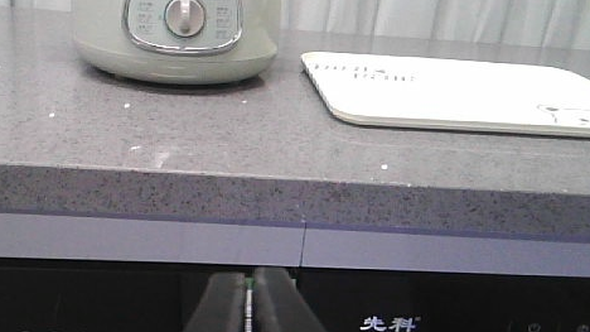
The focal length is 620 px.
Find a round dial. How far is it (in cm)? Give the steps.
Pixel: (184, 17)
Edges: (164, 16), (204, 16)
Apparent size = 204 − 164 = 40 px
Real size ≈ 4.0 cm
Distance = focal length × real size / apparent size = 620 × 4.0 / 40 = 62.0 cm
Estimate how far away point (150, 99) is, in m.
0.633
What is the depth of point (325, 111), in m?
0.647
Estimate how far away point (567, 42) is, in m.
1.116
